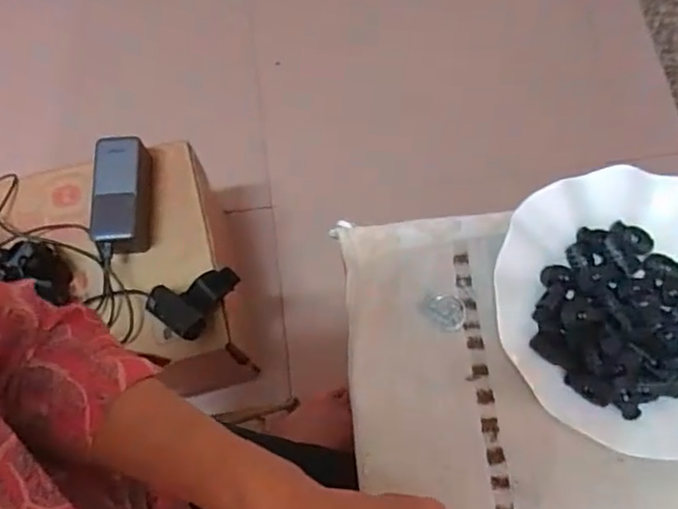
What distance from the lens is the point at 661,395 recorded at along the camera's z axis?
1.215 ft

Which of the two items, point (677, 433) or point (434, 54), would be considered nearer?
point (677, 433)

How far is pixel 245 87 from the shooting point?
174.1 cm

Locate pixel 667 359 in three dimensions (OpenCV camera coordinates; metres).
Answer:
(0.208, 0.066, 0.380)

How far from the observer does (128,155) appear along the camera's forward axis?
706mm

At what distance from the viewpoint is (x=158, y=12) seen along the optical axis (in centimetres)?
159.1

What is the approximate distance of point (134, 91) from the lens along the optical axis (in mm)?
1712

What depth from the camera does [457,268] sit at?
1.363ft

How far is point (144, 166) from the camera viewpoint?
750 millimetres

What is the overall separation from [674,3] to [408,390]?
3.480 ft

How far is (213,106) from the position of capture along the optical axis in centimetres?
177.8

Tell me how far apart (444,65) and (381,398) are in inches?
55.29

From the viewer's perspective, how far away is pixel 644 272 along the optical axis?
1.325 ft

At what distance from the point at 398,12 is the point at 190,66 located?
59.2 cm

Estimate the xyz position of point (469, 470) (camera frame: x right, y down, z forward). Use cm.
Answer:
(8.1, 13.4, 37.4)

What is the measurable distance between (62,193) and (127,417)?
19.27 inches

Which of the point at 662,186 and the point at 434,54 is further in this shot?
the point at 434,54

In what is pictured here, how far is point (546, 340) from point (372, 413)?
0.119m

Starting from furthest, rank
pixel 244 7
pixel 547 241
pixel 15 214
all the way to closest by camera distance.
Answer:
pixel 244 7, pixel 15 214, pixel 547 241

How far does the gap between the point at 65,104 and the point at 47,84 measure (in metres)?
0.067

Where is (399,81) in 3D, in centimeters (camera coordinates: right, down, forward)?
(17.4, -49.6, 172.2)

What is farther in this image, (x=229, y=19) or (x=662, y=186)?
(x=229, y=19)

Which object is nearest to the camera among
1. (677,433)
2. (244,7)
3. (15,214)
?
(677,433)
